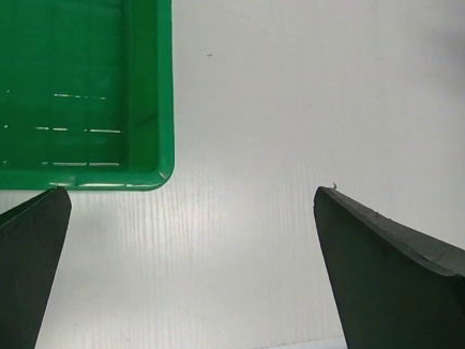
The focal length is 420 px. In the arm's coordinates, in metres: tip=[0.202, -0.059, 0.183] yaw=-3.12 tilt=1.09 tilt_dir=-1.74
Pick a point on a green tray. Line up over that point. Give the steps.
Green tray: pixel (10, 4)
Where the gripper would land: (109, 208)
Gap right in the picture: about -0.079 m
Gap up in the picture: about 0.147 m
Picture right, in the arm's axes = (cos(yaw), sin(yaw)) = (cos(-3.12), sin(-3.12)) = (-1.000, -0.022)
Picture up, in the arm's axes = (-sin(yaw), cos(yaw)) = (0.022, -1.000)
Move = gap right * picture right + gap up * picture up = -0.079 * (-1.000, -0.022) + 0.147 * (0.022, -1.000) = (0.082, -0.145) m
Goal = tip + move = (0.202, -0.059) + (0.082, -0.145) = (0.284, -0.204) m
Distance to move = sqrt(0.082^2 + (-0.145)^2) = 0.167 m
Lined up already (within 0.02 m)? 0.167 >= 0.02, so no
